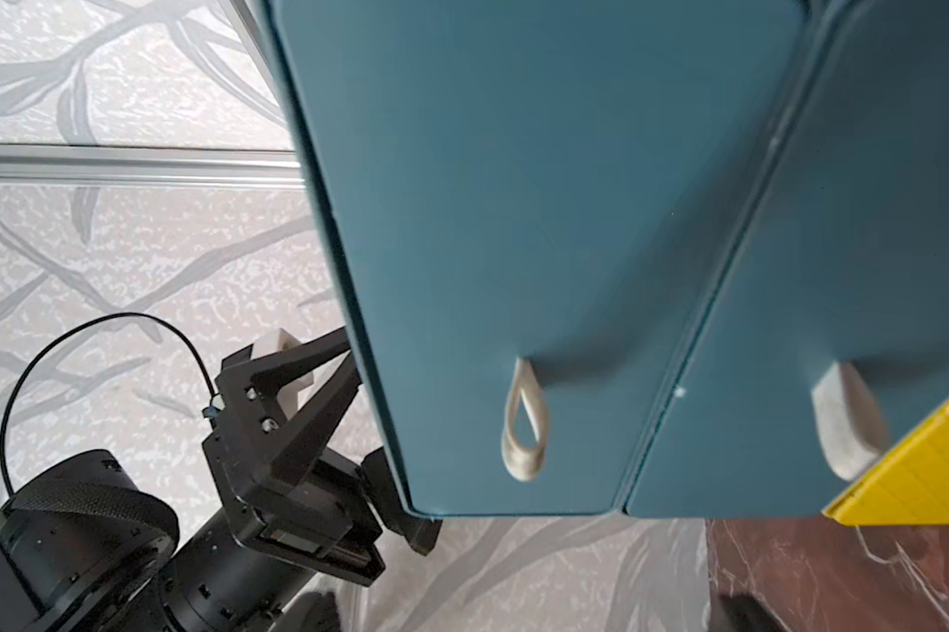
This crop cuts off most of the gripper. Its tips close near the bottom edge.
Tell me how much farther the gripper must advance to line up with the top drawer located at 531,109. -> The top drawer located at 531,109 is 24 mm ahead.
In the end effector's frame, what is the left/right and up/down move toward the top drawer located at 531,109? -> The move is 1 mm right and 69 mm up.
